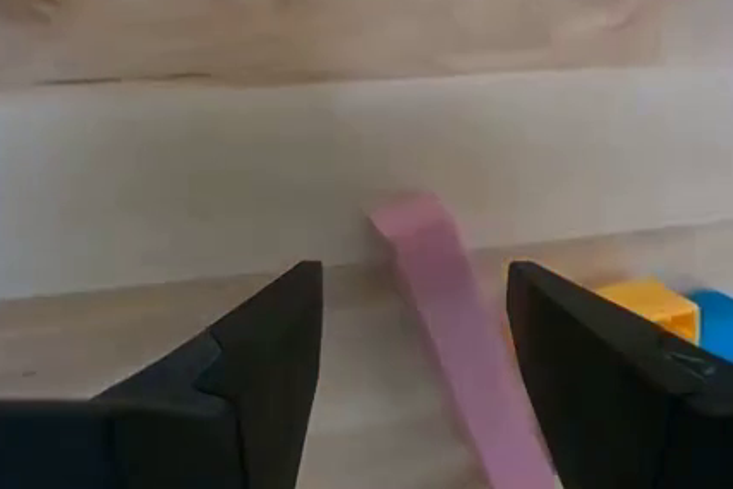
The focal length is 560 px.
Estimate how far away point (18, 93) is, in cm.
11.7
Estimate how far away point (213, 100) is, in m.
0.125
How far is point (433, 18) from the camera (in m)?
0.130
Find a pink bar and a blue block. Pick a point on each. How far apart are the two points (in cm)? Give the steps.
Pink bar: pixel (452, 321), depth: about 13.9 cm
Blue block: pixel (723, 321), depth: about 14.7 cm
Gap in the image plane: about 7.4 cm
Depth gap = 14.7 - 13.9 = 0.8 cm
Total distance = sqrt(gap in the image plane^2 + depth gap^2) = sqrt(7.4^2 + 0.8^2) = 7.4 cm
